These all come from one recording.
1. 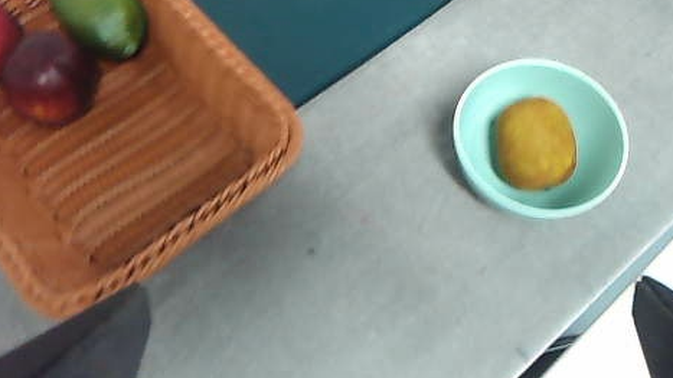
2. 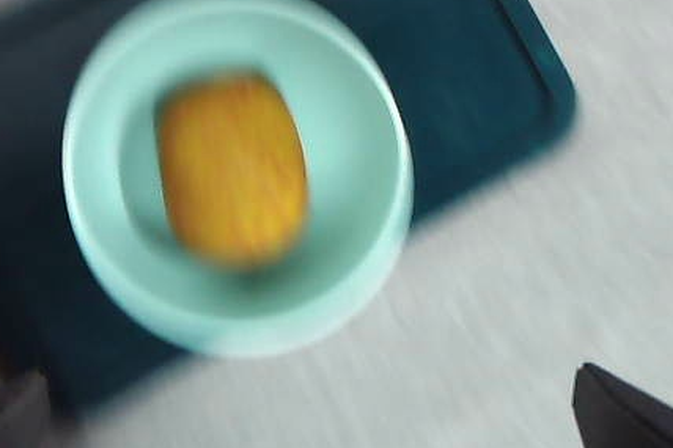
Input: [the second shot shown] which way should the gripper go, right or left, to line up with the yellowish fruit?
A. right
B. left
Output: B
